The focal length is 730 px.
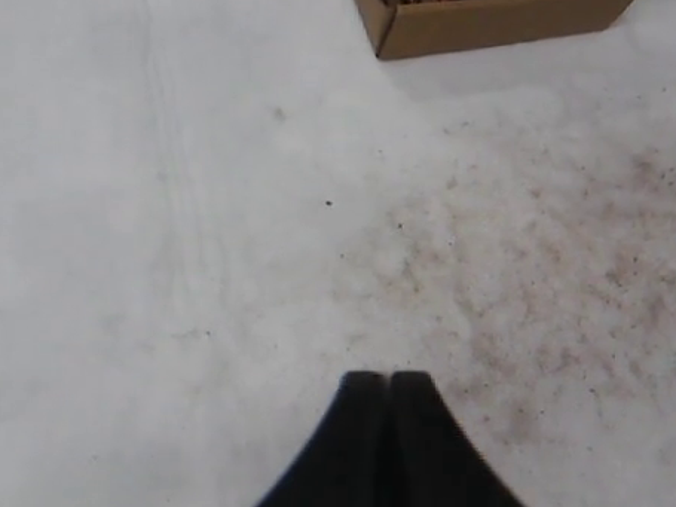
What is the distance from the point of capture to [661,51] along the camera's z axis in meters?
0.433

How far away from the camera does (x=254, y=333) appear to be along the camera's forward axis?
325mm

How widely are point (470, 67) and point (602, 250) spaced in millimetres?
124

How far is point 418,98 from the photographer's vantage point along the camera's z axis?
0.389 m

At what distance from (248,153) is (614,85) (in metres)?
0.217

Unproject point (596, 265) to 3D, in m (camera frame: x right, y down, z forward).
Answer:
(0.131, 0.006, 0.366)

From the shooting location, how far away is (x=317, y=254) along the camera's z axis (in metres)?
0.344

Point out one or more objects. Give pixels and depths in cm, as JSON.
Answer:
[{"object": "box", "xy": [505, 24], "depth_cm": 39.4}]

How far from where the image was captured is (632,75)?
422 mm

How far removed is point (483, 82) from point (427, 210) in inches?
3.57

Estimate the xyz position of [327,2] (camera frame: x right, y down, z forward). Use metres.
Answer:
(-0.006, -0.141, 0.405)

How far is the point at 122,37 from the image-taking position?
14.68 inches

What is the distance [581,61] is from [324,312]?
22.1 cm

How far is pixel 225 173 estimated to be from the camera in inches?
13.88

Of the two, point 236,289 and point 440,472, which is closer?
point 440,472

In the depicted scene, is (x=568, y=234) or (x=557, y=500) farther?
(x=568, y=234)

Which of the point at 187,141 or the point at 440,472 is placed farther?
the point at 187,141

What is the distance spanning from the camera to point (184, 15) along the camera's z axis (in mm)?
385
